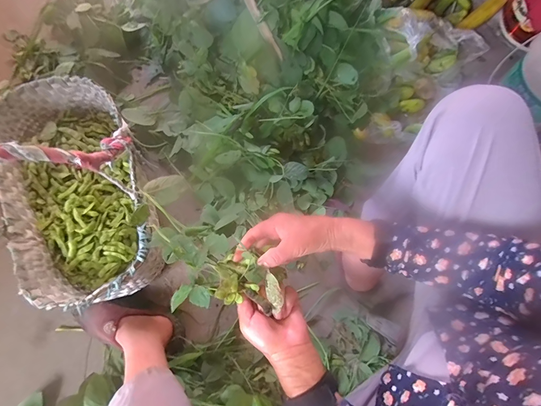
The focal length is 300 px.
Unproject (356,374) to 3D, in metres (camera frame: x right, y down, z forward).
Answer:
(0.196, 0.392, 0.663)

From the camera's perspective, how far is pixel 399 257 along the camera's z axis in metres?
0.370

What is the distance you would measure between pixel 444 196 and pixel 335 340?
44.9cm

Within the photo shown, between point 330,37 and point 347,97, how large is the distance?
0.141 metres

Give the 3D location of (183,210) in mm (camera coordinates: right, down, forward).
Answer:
(-224, 21, 761)

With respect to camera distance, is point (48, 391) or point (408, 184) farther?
point (48, 391)

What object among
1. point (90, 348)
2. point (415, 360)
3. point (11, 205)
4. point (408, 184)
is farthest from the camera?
point (90, 348)

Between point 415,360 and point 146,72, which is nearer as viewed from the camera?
point 415,360

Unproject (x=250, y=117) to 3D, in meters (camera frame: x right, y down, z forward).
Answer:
(-0.046, -0.195, 0.687)

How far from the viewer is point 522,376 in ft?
0.754

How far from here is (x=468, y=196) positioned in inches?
15.01

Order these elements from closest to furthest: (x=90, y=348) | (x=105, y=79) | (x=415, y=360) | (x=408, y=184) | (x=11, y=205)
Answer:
(x=415, y=360)
(x=408, y=184)
(x=11, y=205)
(x=90, y=348)
(x=105, y=79)

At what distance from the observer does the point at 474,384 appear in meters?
0.285

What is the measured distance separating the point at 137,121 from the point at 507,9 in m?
1.104

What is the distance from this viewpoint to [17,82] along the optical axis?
855mm

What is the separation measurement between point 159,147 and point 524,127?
74.0cm

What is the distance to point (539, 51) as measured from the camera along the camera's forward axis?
67.4 centimetres

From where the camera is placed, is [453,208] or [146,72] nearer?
[453,208]

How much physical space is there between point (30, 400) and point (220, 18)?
0.952 m

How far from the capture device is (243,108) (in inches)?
26.72

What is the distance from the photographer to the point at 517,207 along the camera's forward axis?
37.6 cm

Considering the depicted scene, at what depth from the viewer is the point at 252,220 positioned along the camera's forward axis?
73.4 cm

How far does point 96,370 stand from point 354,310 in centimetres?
62.0
